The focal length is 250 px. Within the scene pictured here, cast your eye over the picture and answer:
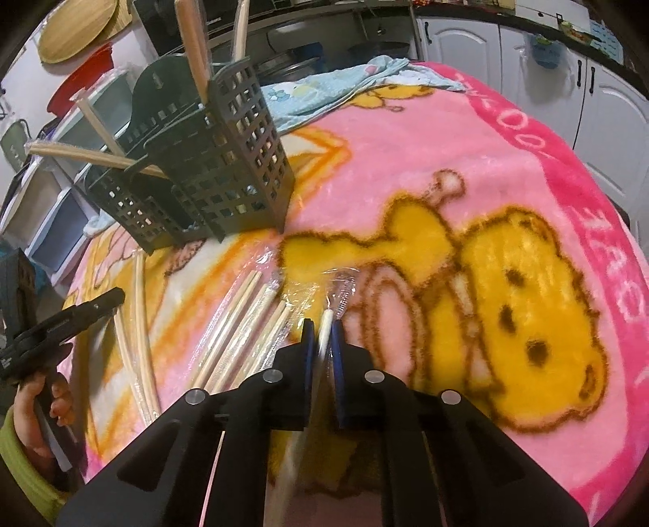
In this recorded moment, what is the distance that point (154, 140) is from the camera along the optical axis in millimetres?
115

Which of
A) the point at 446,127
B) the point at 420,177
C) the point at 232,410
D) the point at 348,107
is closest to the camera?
the point at 232,410

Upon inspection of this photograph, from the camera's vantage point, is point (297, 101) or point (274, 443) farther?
point (297, 101)

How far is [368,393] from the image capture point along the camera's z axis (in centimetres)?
7.4

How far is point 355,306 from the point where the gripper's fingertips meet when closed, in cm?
2.3

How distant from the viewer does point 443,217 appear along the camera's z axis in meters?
0.149

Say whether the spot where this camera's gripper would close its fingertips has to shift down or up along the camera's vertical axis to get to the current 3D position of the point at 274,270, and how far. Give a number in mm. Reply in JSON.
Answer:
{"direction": "up", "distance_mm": 34}

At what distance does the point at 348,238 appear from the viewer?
0.161 m

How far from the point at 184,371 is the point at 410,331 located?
144 millimetres

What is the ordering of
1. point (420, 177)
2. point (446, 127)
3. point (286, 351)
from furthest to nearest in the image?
point (446, 127)
point (420, 177)
point (286, 351)

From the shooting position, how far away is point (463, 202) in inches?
5.90

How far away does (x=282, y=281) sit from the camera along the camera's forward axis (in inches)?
6.16

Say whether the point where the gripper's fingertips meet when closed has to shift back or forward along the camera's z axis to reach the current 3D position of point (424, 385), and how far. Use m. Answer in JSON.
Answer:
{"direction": "back", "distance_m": 0.028}

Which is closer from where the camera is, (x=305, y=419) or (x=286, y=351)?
(x=305, y=419)

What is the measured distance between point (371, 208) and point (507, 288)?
0.341ft

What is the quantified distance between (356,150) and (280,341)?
7.12 inches

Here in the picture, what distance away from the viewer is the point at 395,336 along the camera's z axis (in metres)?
0.119

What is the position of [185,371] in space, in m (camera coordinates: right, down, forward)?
(-0.092, 0.071, 0.138)

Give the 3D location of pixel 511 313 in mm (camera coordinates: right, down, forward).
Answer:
(102, 26, 104)

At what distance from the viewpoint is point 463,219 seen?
144 millimetres

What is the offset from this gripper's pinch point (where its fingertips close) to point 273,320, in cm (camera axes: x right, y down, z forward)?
(-2.9, -0.5, 1.2)

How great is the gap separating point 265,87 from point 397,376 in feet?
1.578

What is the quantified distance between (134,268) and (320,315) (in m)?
0.228

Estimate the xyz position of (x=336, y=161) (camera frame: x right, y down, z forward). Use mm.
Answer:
(13, -96, 214)

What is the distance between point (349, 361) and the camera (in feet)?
0.297

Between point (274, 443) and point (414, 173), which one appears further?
point (414, 173)

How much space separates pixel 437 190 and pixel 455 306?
0.087m
